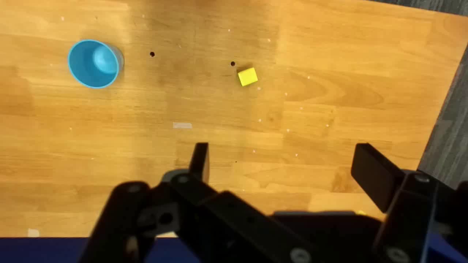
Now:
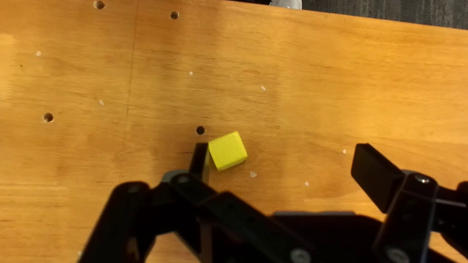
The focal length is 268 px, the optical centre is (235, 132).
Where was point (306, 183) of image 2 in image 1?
[285, 93]
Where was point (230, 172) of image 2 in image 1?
[247, 86]
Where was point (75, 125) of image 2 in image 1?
[166, 59]
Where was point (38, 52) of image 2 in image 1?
[143, 15]
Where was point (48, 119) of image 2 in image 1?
[152, 55]
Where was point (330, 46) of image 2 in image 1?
[310, 14]
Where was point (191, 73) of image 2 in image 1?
[229, 30]
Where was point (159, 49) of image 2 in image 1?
[211, 14]
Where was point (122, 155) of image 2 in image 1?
[192, 76]
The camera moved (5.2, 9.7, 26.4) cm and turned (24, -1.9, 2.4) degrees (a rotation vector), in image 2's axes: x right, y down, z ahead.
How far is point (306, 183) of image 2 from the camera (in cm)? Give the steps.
Same point in image 1: (285, 93)
Lens distortion: small
Without the rotation = (285, 93) rotated by (-24, 1.9, -2.4) degrees = (297, 205)
Disparity in y = 205 − 183 = 22 px
Pixels from centre = 205 − 132 = 73 px
Depth = (focal length × move down − pixels from centre × move ahead) / disparity = (268 × 9.7 − 73 × 26.4) / 22 = (2599.6 − 1927.2) / 22 = 672.4 / 22 = 30.6 cm
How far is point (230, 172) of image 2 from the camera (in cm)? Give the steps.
Same point in image 1: (247, 86)
Lens distortion: small
Without the rotation = (247, 86) rotated by (-24, 1.9, -2.4) degrees = (257, 199)
Disparity in x = 257 − 230 = 27 px
Pixels from centre = 257 − 235 = 22 px
Depth = (focal length × move right − pixels from centre × move ahead) / disparity = (268 × 5.2 − 22 × 26.4) / 27 = (1393.6 − 580.8) / 27 = 812.8 / 27 = 30.1 cm
